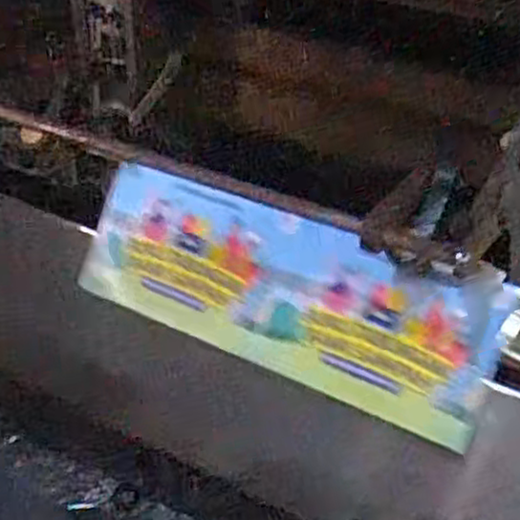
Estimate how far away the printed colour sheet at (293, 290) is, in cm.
52.4
